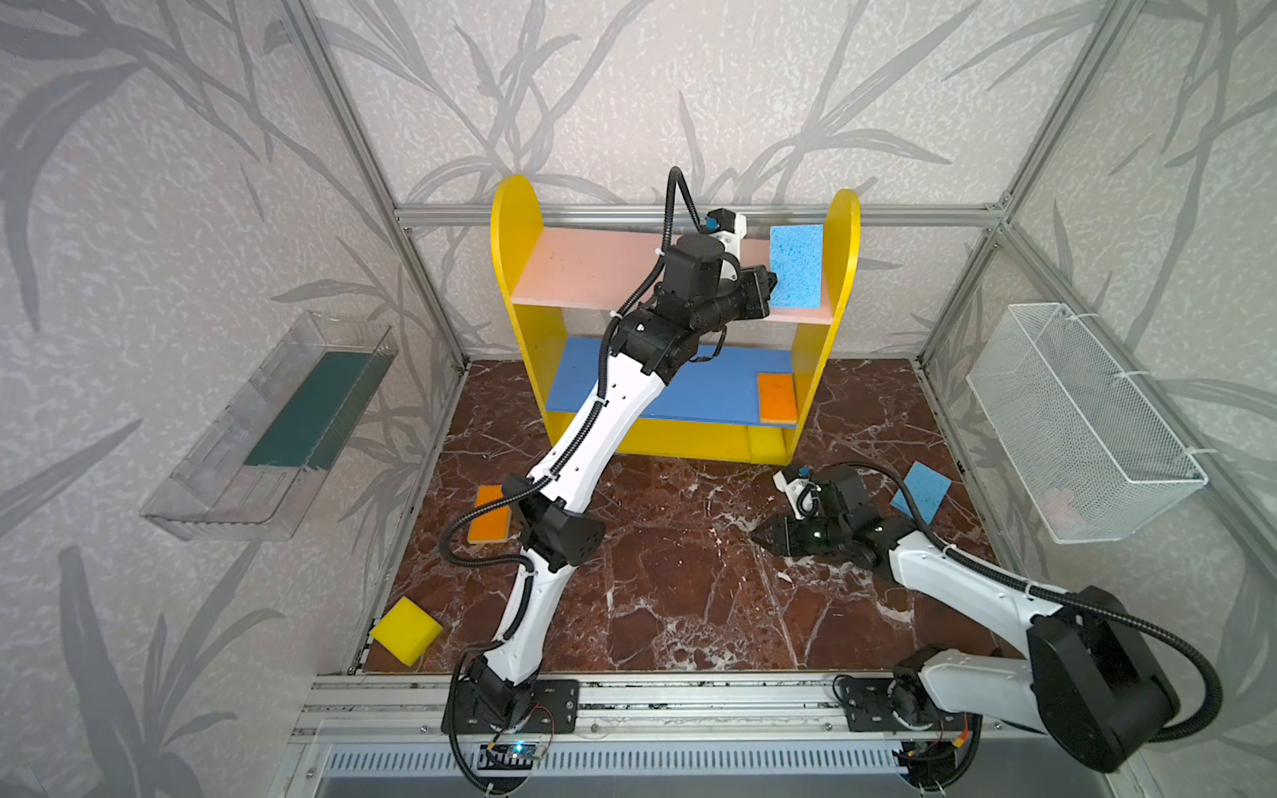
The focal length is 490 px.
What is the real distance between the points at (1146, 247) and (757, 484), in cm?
71.3
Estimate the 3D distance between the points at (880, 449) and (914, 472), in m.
0.08
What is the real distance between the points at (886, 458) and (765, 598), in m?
0.42
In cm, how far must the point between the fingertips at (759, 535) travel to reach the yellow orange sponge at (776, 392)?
27.7
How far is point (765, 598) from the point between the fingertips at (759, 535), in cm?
11.1
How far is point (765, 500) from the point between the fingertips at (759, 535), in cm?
13.5
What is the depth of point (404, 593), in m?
0.86
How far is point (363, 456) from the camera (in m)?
0.91
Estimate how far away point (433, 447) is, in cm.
112.5
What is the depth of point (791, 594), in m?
0.87
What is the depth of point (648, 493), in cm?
99.8
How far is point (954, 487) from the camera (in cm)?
99.6
